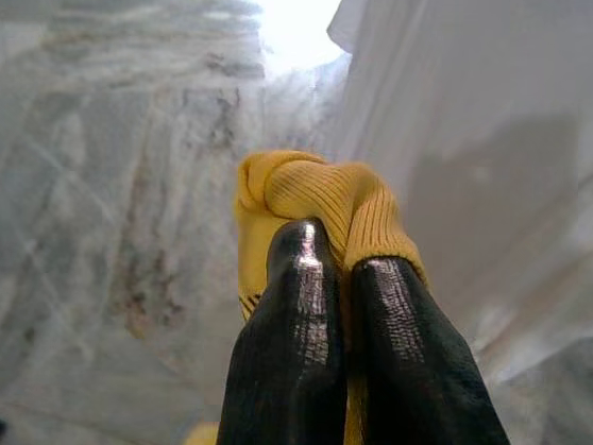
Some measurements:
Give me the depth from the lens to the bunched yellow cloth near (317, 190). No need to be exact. About 9 centimeters
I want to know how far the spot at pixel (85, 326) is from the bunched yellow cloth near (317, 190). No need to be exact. About 83 centimeters
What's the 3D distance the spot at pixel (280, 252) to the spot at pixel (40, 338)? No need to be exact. About 86 centimeters
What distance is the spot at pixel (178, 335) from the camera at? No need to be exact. About 79 centimeters
